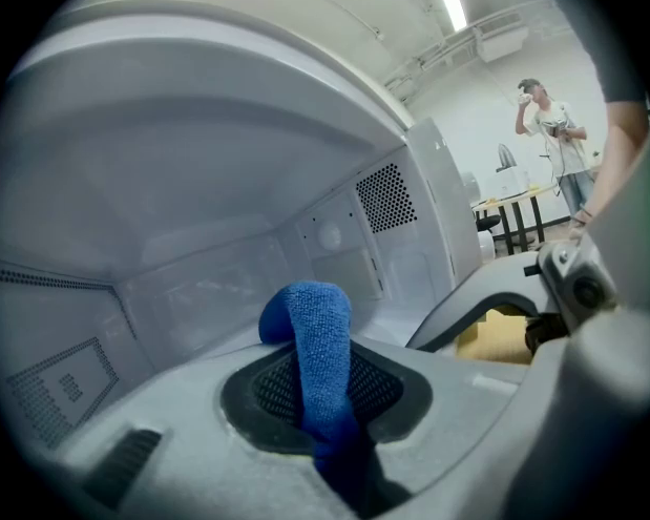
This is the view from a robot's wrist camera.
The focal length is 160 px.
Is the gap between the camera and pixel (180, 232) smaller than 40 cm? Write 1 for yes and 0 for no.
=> 1
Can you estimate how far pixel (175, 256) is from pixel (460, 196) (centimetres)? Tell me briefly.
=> Somewhere around 35.8 cm.
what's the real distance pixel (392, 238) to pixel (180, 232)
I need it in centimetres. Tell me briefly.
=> They're about 24.5 cm apart.
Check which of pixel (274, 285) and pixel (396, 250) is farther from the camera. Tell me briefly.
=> Pixel (274, 285), by depth.
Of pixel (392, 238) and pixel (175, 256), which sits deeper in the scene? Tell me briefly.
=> That would be pixel (175, 256).
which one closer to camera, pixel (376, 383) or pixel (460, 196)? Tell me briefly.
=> It's pixel (376, 383).
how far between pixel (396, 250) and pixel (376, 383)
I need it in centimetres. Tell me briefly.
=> Roughly 12.2 cm in a straight line.
